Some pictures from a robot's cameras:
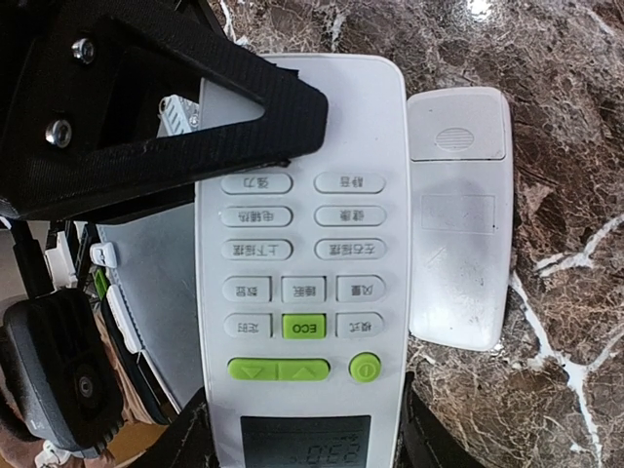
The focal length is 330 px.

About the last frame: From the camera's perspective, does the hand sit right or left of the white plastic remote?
left
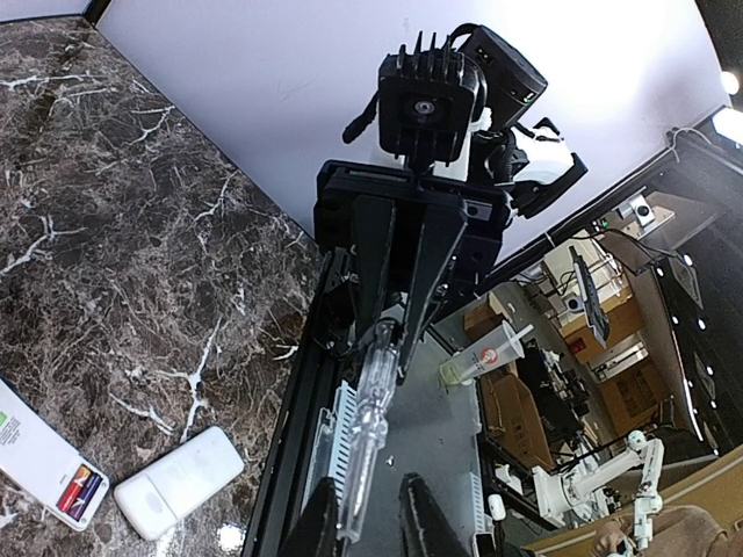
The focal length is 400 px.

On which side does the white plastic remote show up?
left
